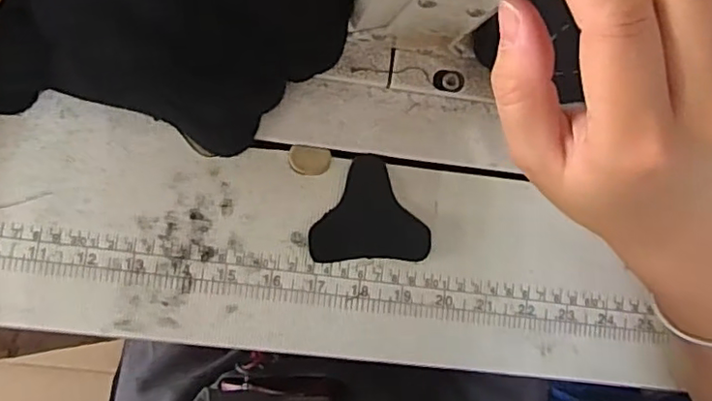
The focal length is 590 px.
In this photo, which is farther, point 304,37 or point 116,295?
point 116,295

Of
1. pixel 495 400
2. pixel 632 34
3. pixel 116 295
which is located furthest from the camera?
pixel 495 400

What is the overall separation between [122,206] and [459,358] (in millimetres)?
213

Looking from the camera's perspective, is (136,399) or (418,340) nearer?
(418,340)

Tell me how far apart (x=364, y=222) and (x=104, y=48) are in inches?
6.51

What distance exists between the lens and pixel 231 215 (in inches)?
13.39

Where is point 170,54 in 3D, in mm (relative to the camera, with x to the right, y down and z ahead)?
(-92, -72, 293)

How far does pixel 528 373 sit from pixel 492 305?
0.149ft

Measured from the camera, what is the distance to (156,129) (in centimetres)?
33.8

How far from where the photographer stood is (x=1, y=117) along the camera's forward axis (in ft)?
1.081

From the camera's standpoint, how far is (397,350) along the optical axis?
345 millimetres

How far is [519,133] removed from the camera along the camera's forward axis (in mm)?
194

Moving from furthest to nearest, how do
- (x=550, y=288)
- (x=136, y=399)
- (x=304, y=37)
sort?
1. (x=136, y=399)
2. (x=550, y=288)
3. (x=304, y=37)

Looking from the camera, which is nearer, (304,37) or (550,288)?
(304,37)

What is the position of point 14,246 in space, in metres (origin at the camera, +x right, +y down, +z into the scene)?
(-0.187, 0.025, 0.325)

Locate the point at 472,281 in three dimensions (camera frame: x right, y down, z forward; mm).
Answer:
(70, 48, 355)

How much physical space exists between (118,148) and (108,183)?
0.020 meters

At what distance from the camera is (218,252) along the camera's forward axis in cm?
33.7

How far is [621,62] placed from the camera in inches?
5.98

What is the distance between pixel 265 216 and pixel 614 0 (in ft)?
0.773

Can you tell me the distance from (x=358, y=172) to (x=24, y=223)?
18.7cm

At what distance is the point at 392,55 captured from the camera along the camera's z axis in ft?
1.112

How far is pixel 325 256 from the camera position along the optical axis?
1.114 ft
